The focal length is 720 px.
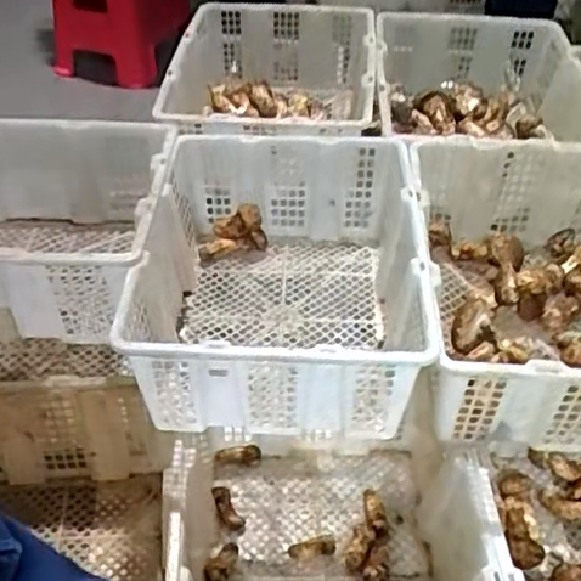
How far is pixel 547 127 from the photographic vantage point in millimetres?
1293

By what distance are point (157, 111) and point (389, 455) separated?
2.137 feet

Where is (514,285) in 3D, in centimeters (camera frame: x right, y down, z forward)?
(31.0, -0.7, 100.5)

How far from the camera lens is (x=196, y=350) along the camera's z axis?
76.2 centimetres

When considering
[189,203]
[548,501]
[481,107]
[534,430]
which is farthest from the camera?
[481,107]

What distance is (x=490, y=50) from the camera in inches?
58.39

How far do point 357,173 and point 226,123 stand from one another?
0.771 ft

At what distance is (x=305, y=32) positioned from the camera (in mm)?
1522

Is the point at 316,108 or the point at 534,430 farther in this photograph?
the point at 316,108

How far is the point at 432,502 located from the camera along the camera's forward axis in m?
0.959

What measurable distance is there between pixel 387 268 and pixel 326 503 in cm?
34.9

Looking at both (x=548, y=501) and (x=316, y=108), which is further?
(x=316, y=108)

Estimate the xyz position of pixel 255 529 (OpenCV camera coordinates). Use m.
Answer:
(-0.047, 0.326, 0.961)

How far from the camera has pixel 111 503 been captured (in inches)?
39.12

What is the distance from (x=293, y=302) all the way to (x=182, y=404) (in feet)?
0.914

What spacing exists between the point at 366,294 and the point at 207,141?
1.134 feet

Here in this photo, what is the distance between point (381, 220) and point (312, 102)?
409mm

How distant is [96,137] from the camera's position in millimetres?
1128

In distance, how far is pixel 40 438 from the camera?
0.980 m

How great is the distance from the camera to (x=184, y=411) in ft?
2.802

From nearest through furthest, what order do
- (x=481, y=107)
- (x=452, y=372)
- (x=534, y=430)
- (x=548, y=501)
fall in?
(x=452, y=372) < (x=534, y=430) < (x=548, y=501) < (x=481, y=107)

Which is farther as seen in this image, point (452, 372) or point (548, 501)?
point (548, 501)

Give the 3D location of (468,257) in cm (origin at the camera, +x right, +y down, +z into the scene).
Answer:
(27.3, -5.1, 111.7)
